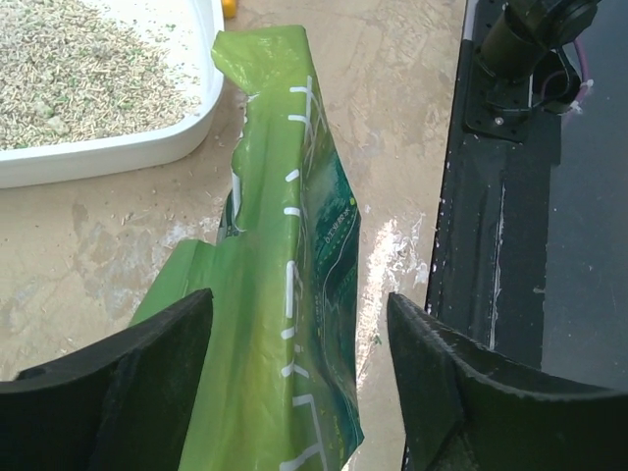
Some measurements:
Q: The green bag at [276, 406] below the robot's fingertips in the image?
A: yes
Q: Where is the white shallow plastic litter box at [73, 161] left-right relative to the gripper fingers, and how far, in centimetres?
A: left 18.6 centimetres
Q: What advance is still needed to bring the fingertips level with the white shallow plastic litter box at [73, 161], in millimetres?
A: approx. 165 millimetres
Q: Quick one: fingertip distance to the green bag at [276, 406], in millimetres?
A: approx. 39 millimetres
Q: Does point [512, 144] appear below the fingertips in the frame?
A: no
